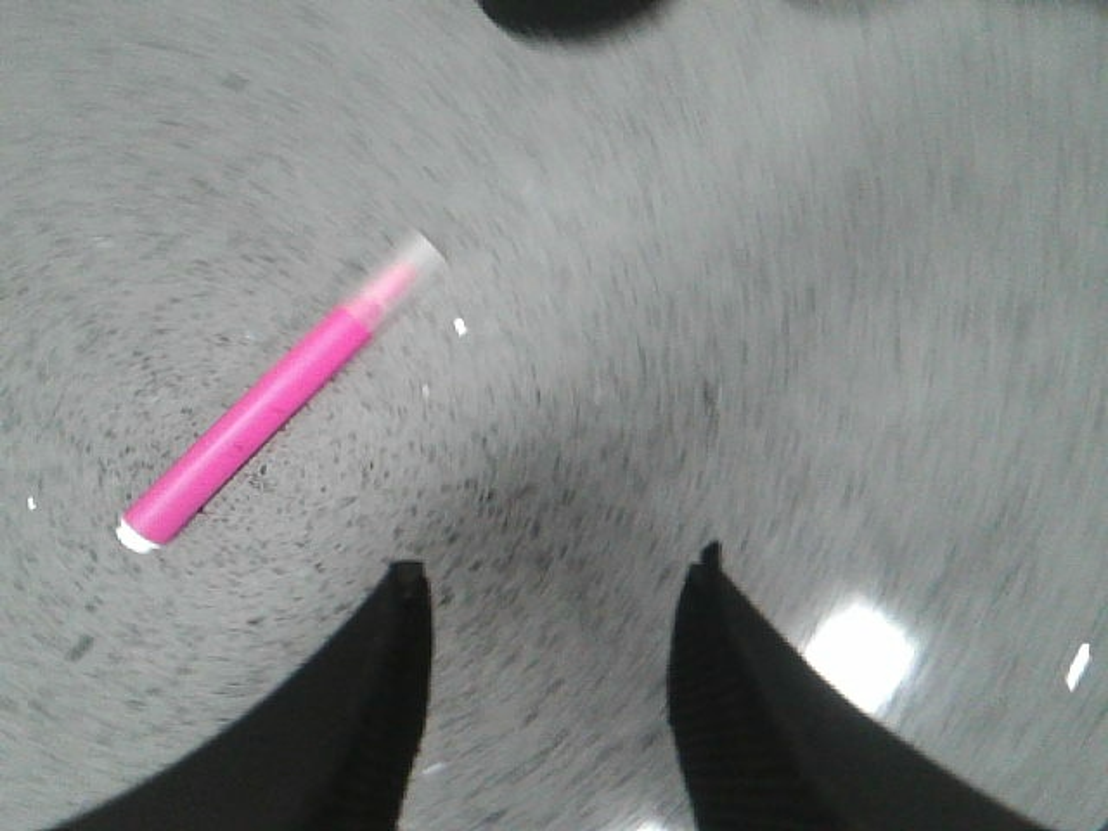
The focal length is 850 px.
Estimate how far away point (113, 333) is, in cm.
28.6
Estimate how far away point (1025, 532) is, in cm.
23.0
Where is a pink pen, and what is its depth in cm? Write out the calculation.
Location: (232, 440)
Edges: (126, 547), (429, 243)
Size in the image = sqrt((429 - 126)^2 + (547 - 243)^2) = 429 px
Real size: about 13.4 cm
Depth = focal length * real size / size in the image = 850 * 13.4 / 429 = 26.6 cm
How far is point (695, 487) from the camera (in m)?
0.245
